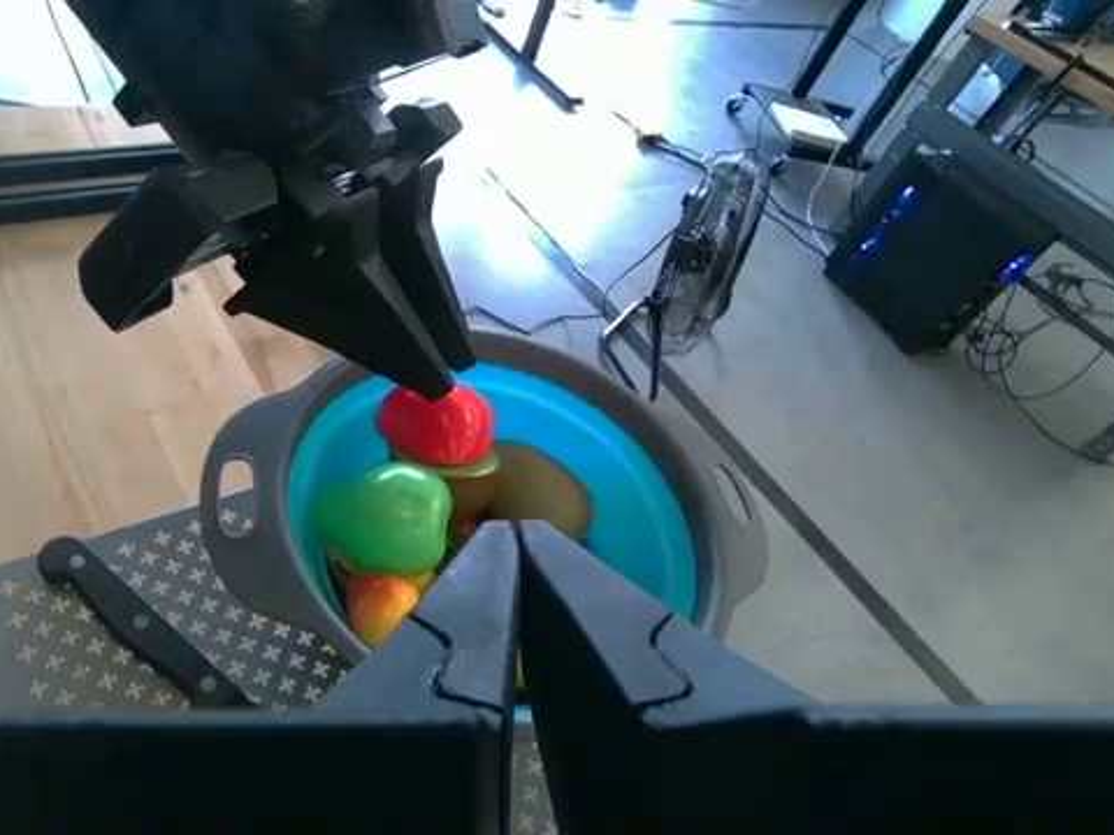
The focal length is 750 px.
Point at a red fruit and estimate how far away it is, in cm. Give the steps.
Position in the image: (435, 430)
Edge pixels: (377, 424), (493, 424)
Span in pixels = 493 - 377 = 116 px
Actual span ≈ 5.3 cm
Depth = focal length × actual span / span in pixels = 750 × 5.3 / 116 = 34.3 cm
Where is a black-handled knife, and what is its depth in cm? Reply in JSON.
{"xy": [70, 567], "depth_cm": 31.5}
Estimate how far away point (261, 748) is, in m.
0.034
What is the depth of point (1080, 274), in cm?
271.9
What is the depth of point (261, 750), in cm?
3.4
